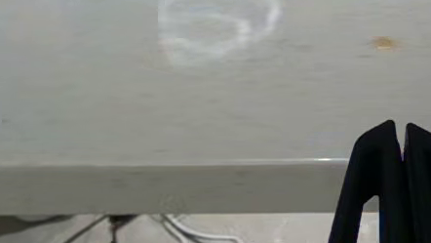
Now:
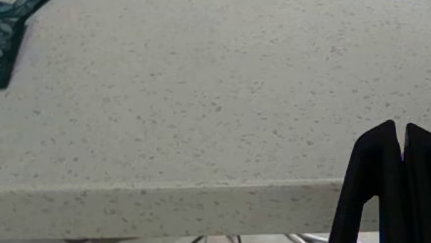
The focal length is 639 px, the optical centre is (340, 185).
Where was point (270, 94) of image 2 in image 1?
out of view
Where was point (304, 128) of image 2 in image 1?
out of view
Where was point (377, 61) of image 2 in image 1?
out of view
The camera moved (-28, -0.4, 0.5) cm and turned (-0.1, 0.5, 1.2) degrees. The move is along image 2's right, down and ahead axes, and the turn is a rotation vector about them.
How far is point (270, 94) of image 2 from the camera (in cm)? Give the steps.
Match in image 1: out of view, so can't triangulate
Depth ~ 39.2 cm
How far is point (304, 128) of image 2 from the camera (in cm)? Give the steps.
Match in image 1: out of view, so can't triangulate
Depth ~ 36.7 cm
